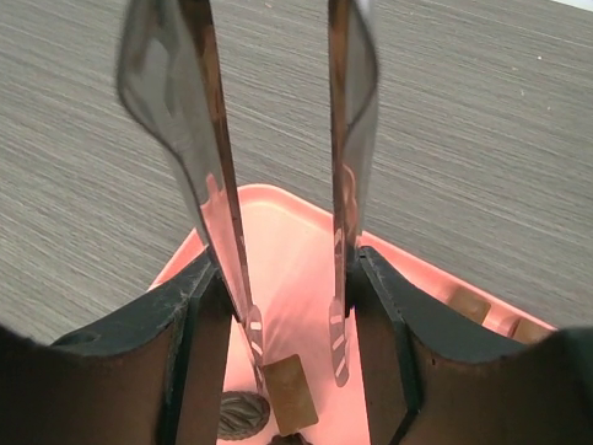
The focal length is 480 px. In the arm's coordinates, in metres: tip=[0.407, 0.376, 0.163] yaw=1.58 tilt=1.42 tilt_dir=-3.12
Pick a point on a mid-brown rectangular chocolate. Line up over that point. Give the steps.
Mid-brown rectangular chocolate: at (290, 390)
Where the gripper would land: (313, 361)
Error right in the picture: about -0.011 m
Error up in the picture: about -0.017 m
Picture right, in the arm's axes = (cos(yaw), sin(yaw)) = (cos(1.58), sin(1.58)) = (-0.009, 1.000)
Picture up, in the arm's axes = (-sin(yaw), cos(yaw)) = (-1.000, -0.009)
Move = error right * picture right + error up * picture up = -0.011 * (-0.009, 1.000) + (-0.017) * (-1.000, -0.009) = (0.017, -0.011) m
Goal = tip + move = (0.407, 0.376) + (0.017, -0.011) = (0.424, 0.365) m
Length of the move = sqrt(0.017^2 + (-0.011)^2) = 0.02025 m
Lined up to begin with (within 0.02 m)? 0.02025 >= 0.02, so no
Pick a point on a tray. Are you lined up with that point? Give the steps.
Tray: at (289, 263)
Where the gripper would land: (313, 361)
Error right in the picture: about -0.014 m
Error up in the picture: about 0.057 m
Picture right, in the arm's axes = (cos(yaw), sin(yaw)) = (cos(1.58), sin(1.58)) = (-0.009, 1.000)
Picture up, in the arm's axes = (-sin(yaw), cos(yaw)) = (-1.000, -0.009)
Move = error right * picture right + error up * picture up = -0.014 * (-0.009, 1.000) + 0.057 * (-1.000, -0.009) = (-0.057, -0.015) m
Goal = tip + move = (0.407, 0.376) + (-0.057, -0.015) = (0.350, 0.361) m
Length of the move = sqrt((-0.057)^2 + (-0.015)^2) = 0.059 m
Lined up (within 0.02 m)? 0.059 >= 0.02, so no
